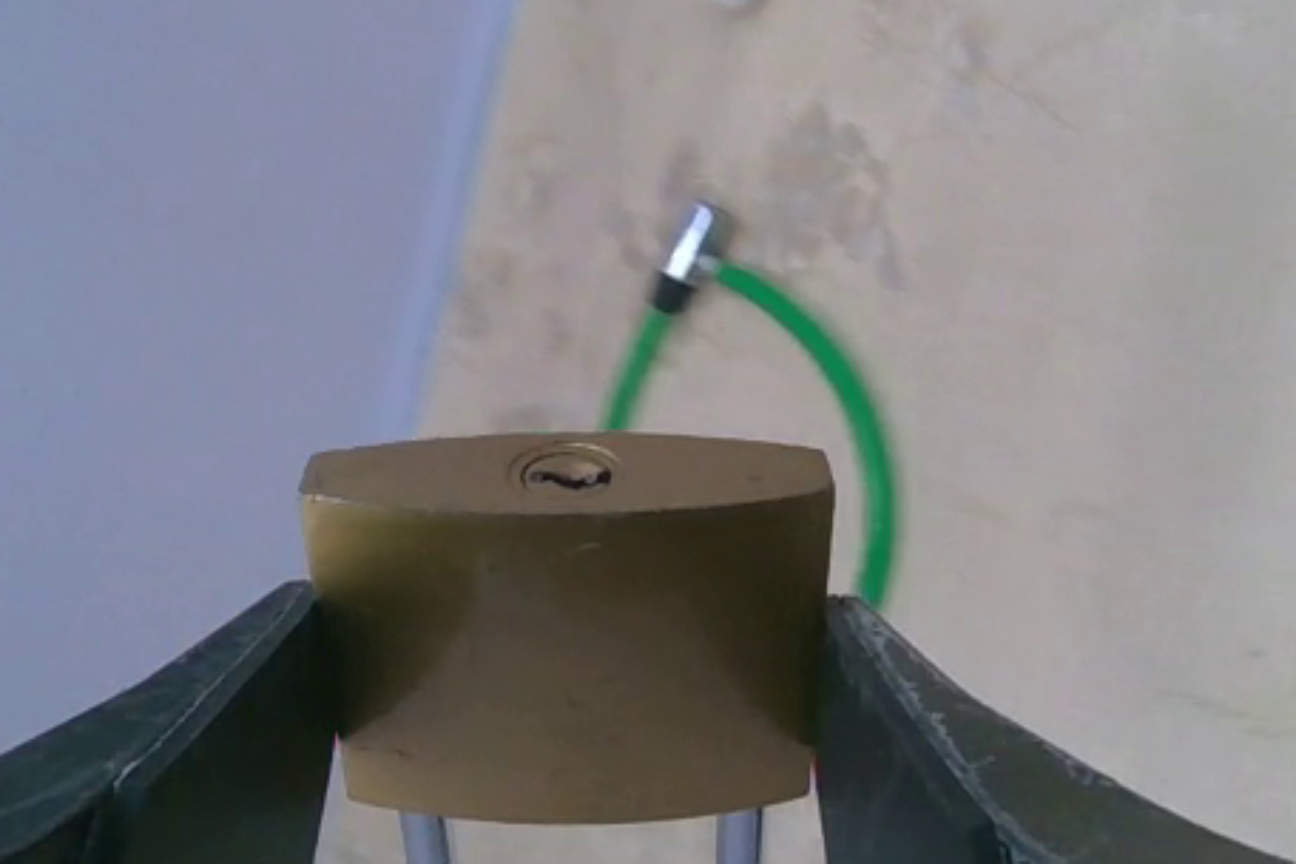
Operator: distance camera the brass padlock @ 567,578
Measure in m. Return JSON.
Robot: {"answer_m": 0.125}
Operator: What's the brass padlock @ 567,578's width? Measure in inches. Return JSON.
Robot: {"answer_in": 2.1}
